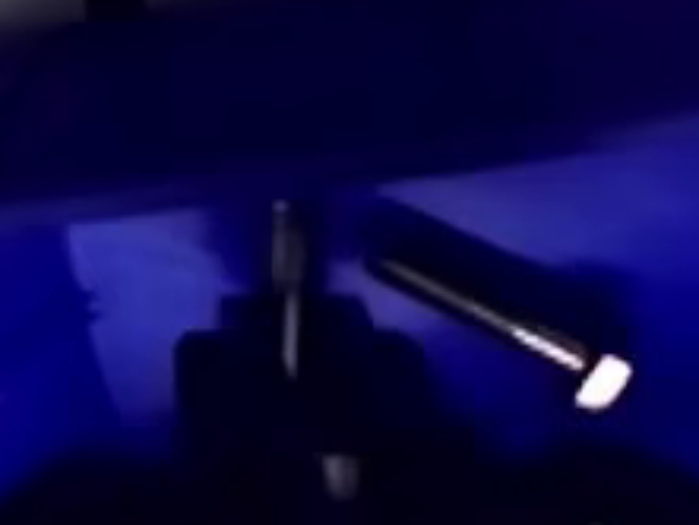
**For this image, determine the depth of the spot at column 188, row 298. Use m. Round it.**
Roughly 0.20 metres.

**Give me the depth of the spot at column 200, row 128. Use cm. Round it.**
Its depth is about 13 centimetres.

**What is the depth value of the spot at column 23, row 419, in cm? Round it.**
Its depth is about 19 centimetres.

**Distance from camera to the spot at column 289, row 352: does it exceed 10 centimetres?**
Yes.

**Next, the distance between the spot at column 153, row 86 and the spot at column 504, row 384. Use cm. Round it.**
Just about 9 centimetres.

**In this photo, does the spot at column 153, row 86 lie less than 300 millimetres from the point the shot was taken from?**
Yes.

